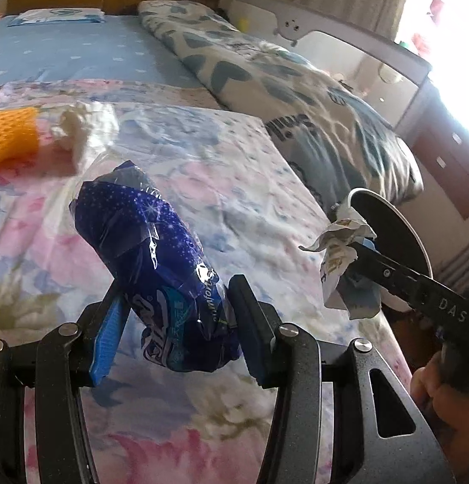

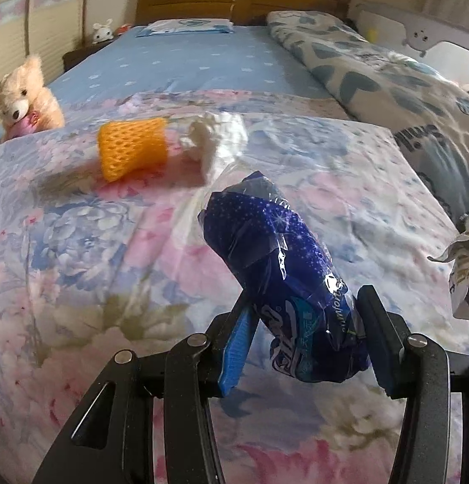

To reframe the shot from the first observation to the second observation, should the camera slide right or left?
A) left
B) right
A
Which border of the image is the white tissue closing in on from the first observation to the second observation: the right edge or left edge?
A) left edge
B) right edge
B
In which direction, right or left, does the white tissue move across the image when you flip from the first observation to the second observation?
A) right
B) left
A
